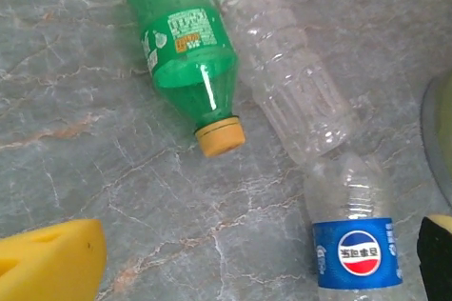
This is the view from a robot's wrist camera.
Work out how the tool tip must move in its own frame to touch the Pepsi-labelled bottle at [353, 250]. Right by 6.0 centimeters, down by 11.8 centimeters and forward by 10.3 centimeters.
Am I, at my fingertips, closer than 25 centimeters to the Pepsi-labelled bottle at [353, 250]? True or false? True.
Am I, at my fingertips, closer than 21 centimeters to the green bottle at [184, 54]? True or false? True.
